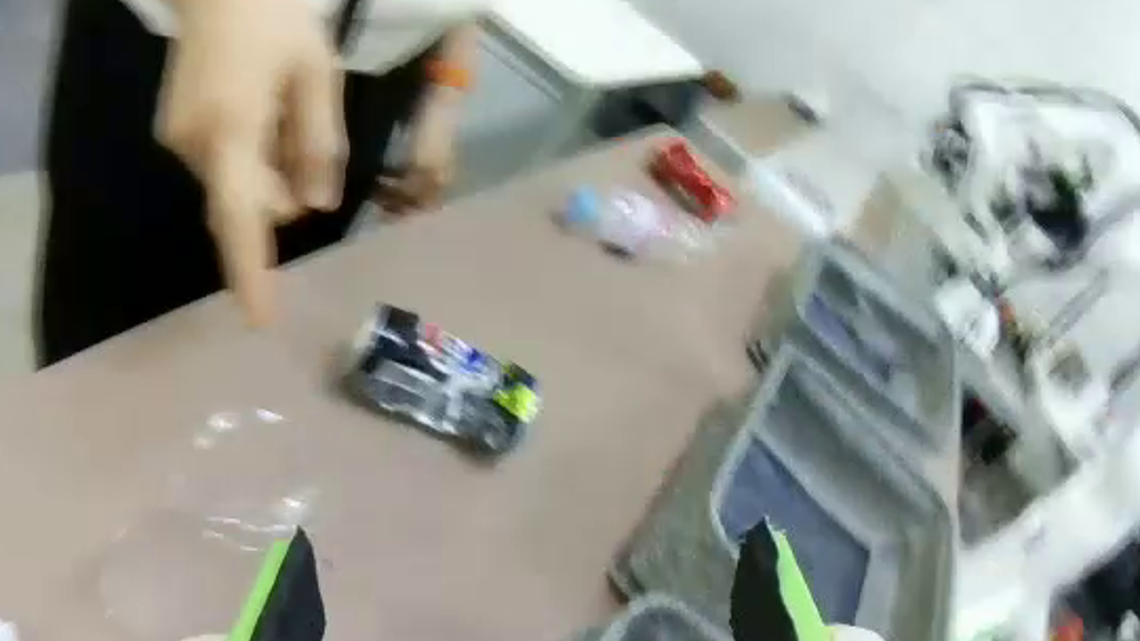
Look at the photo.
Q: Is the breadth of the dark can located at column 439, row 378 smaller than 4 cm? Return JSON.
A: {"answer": false}
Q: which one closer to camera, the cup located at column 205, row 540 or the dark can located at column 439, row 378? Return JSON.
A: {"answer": "cup"}
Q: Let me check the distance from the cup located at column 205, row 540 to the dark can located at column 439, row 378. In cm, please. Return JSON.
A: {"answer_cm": 16.3}
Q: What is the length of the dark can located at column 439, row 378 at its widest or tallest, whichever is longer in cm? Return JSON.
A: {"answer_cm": 10.7}
